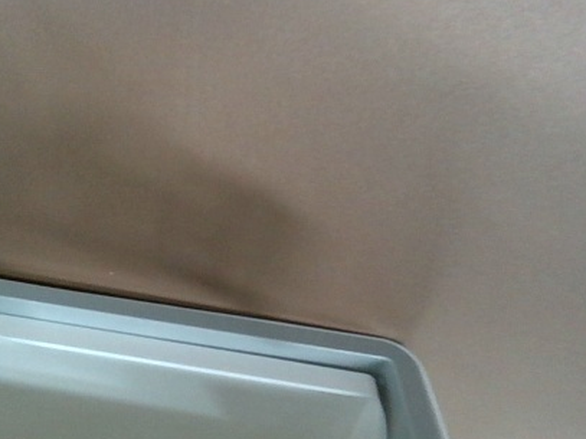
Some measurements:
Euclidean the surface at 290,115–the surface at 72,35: 0.070 meters
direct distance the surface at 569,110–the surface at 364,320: 0.100 meters
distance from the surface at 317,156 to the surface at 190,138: 0.042 meters
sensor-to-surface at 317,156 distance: 0.187 meters
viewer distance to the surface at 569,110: 0.180 meters
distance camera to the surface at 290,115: 0.180 meters
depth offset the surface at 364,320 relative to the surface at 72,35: 0.058 meters
